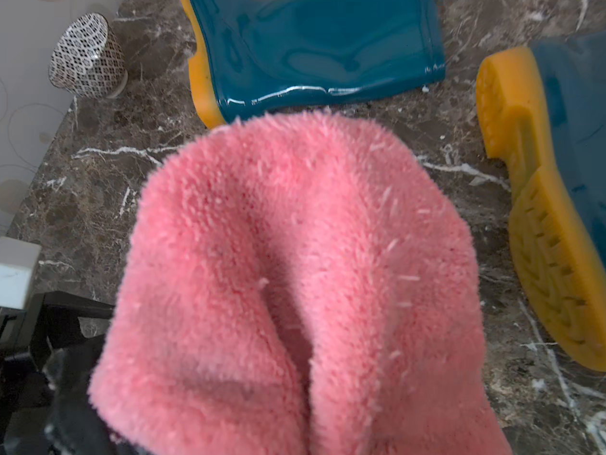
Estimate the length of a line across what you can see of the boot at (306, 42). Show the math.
Physical size ≈ 26.9 cm
Edges: (191, 57), (438, 25)
Size in pixels = √((438 - 191)² + (57 - 25)²) = 249 px
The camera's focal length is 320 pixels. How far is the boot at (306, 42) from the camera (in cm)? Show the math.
Depth = focal length × physical size / size in pixels = 320 × 26.9 / 249 = 34.6 cm
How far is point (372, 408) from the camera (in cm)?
7.0
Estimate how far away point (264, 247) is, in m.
0.076
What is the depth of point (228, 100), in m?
0.362
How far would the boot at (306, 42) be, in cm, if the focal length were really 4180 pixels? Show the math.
Depth = focal length × physical size / size in pixels = 4180 × 26.9 / 249 = 451.6 cm
